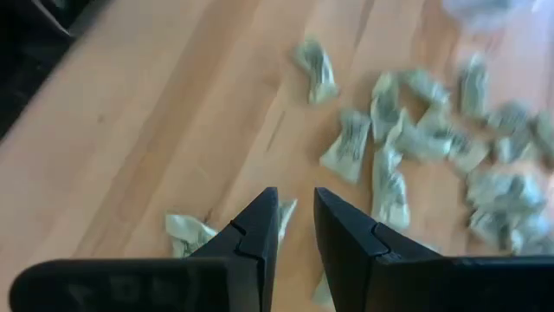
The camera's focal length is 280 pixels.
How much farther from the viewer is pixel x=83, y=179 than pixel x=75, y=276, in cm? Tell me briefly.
It's 14.1cm deeper.

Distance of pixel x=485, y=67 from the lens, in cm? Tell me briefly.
I'd say 25.5cm.

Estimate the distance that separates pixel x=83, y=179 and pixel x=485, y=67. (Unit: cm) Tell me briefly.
Roughly 33.5cm in a straight line.

